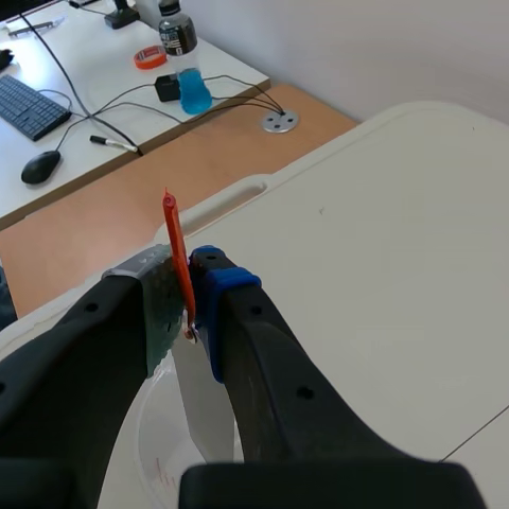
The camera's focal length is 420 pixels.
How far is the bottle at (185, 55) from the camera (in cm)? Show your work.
True span ≈ 5.6 cm
Endpoints: (168, 60), (195, 53)
Span in the image = √((195 − 168)² + (60 − 53)²) = 28 px
Depth = focal length × true span / span in the image = 420 × 5.6 / 28 = 84.0 cm
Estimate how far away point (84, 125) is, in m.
0.967
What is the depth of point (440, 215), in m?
0.351
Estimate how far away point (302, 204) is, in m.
0.391
